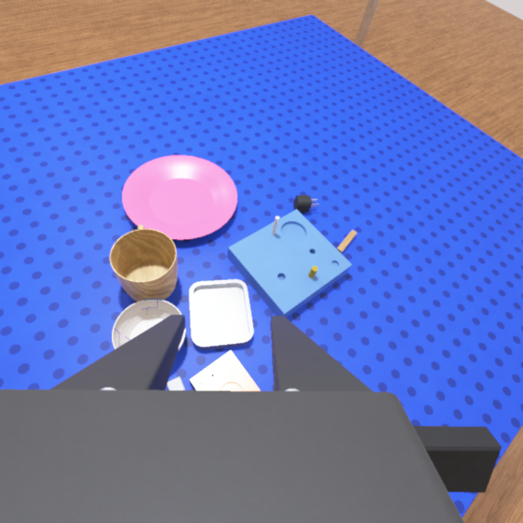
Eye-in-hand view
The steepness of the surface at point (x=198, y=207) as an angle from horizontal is 0°.
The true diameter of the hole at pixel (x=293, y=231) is 5 cm.
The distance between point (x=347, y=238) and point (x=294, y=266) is 15 cm.
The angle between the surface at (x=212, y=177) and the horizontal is 25°.
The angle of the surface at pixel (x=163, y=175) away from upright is 68°.
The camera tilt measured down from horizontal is 57°.
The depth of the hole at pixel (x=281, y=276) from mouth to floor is 1 cm.
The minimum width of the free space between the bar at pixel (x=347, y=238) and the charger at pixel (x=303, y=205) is 8 cm.
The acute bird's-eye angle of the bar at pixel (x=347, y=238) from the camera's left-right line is 52°.
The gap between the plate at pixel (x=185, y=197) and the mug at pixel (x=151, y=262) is 2 cm.
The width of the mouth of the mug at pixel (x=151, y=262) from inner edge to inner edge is 9 cm.
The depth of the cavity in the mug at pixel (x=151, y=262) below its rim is 8 cm.
